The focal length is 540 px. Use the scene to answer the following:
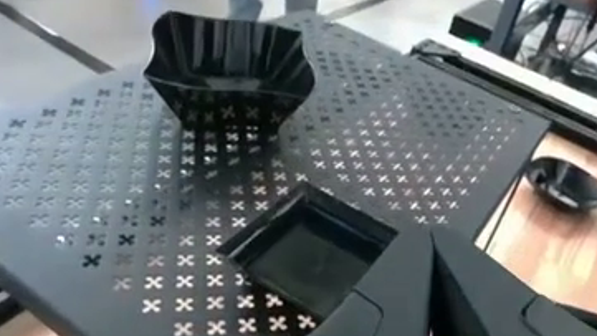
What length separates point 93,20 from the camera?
9.806 feet

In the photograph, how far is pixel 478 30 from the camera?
205.8 cm

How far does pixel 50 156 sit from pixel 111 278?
0.084 m

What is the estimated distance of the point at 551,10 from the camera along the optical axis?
2.532m

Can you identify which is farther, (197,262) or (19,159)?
(19,159)

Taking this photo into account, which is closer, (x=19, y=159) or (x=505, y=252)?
(x=19, y=159)

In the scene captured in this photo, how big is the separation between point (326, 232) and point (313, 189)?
21mm

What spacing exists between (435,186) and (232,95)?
0.395 feet

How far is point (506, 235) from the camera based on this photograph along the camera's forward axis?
1.671 ft

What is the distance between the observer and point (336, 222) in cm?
24.6

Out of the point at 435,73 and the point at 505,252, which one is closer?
the point at 435,73

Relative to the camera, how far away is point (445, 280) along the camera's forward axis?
0.270ft

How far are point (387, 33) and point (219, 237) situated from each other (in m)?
2.960

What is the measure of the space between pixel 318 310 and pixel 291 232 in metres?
0.041

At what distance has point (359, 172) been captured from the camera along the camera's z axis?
294 mm

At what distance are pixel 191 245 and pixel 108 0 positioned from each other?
3.295 meters

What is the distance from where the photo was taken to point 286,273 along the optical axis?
22.3 cm

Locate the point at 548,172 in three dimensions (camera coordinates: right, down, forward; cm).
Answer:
(29.1, 0.6, 59.1)

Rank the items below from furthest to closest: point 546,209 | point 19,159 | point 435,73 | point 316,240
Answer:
point 546,209
point 435,73
point 19,159
point 316,240

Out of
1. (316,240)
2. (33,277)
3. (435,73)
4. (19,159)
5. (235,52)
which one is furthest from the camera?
(435,73)

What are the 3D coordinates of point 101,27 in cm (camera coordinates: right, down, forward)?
(-99.6, -72.5, 293.8)

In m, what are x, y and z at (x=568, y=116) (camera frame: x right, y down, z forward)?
(0.394, -0.075, 0.734)

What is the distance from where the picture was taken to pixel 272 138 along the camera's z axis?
0.310 m
